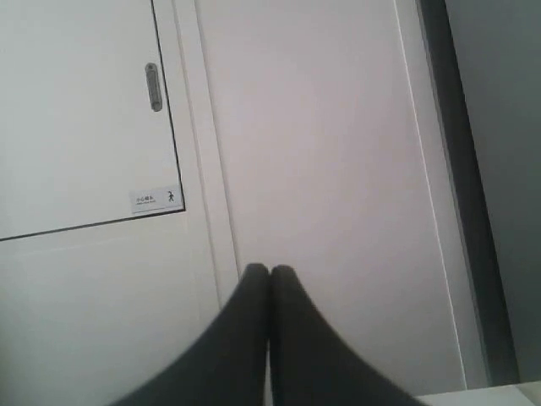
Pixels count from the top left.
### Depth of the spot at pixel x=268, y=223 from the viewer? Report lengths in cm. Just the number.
119.3

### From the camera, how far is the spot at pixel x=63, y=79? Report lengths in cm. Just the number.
124.9

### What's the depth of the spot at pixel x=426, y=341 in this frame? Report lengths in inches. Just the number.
44.4

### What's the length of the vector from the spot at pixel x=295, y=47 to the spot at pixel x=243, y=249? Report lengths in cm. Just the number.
59.7

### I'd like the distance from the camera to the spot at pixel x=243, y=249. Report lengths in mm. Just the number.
1204

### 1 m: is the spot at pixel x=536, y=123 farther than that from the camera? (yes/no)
No

